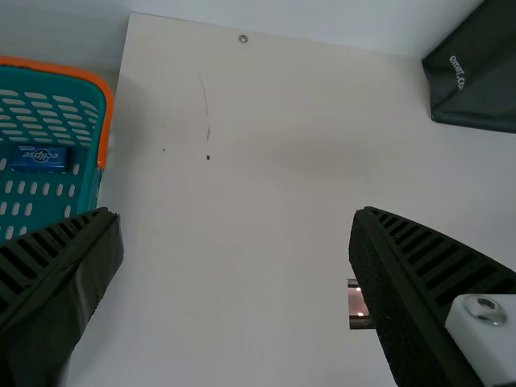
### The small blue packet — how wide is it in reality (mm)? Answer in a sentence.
The physical width of the small blue packet comes out to 42 millimeters.

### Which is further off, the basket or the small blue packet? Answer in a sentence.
When the basket and the small blue packet are compared by camera distance, the farther is the small blue packet.

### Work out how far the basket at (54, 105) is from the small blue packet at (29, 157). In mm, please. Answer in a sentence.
The distance separating the basket at (54, 105) and the small blue packet at (29, 157) is roughly 130 millimeters.

